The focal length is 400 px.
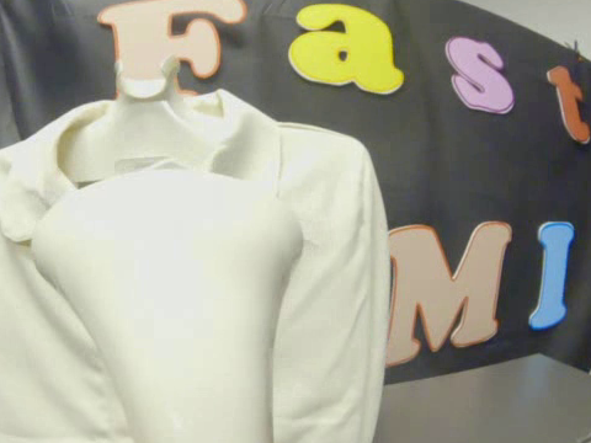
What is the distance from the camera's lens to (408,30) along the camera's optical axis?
0.77 metres

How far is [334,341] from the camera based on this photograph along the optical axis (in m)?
0.31

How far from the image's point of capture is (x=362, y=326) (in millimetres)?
322

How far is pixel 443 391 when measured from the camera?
558 millimetres

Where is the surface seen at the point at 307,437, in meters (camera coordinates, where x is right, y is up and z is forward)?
(0.017, -0.203, 0.291)

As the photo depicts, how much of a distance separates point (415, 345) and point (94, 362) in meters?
0.64

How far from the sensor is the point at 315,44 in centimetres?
70.7

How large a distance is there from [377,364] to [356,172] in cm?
19.7

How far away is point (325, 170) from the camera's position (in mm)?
340

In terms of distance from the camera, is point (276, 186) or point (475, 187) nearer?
point (276, 186)

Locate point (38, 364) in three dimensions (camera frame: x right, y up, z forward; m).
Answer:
(-0.201, -0.125, 0.251)

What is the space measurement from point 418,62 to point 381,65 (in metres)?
0.10

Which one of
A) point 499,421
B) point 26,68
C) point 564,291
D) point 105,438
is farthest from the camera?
point 564,291

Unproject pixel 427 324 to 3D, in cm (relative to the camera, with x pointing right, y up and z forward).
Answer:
(26.9, -22.0, 74.7)

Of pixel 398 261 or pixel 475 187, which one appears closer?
pixel 398 261

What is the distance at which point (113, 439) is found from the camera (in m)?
0.26

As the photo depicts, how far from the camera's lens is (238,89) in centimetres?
66.5

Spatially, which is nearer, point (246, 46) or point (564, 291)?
point (246, 46)

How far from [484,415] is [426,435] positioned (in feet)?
0.36

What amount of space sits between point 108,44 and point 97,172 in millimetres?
468

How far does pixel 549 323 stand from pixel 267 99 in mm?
903

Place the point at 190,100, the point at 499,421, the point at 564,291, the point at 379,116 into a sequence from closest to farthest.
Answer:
the point at 190,100, the point at 499,421, the point at 379,116, the point at 564,291

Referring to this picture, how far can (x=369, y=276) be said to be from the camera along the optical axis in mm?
336
